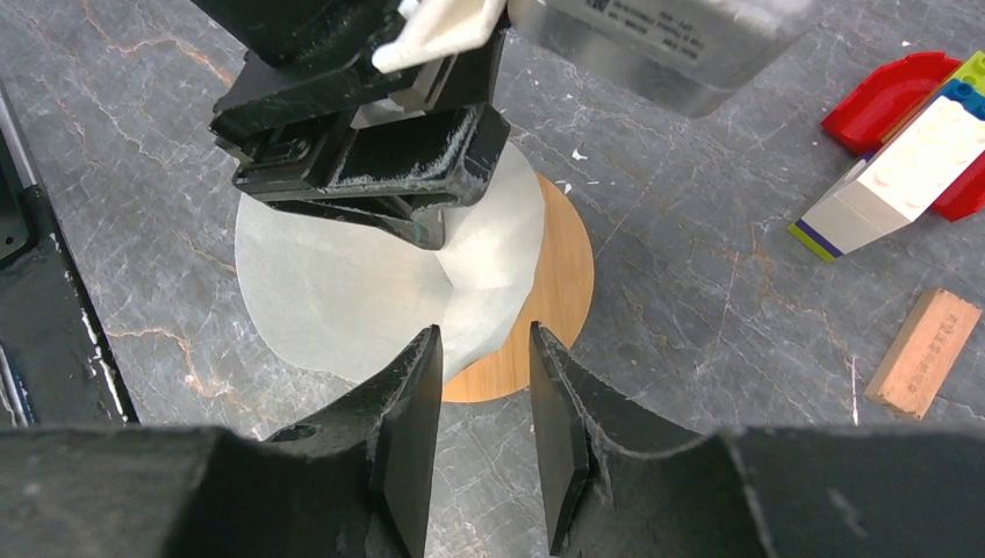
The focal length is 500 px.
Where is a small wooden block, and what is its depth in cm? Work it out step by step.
Position in the image: (925, 349)
Opposite edges: (891, 408), (956, 295)
Span in pixels = √((956 − 891)² + (408 − 295)²) = 130 px
True span ≈ 7.7 cm
Distance from the camera = focal length × true span / span in pixels = 500 × 7.7 / 130 = 29.6 cm
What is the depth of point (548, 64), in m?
0.364
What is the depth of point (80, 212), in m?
0.381
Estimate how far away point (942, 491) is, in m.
0.031
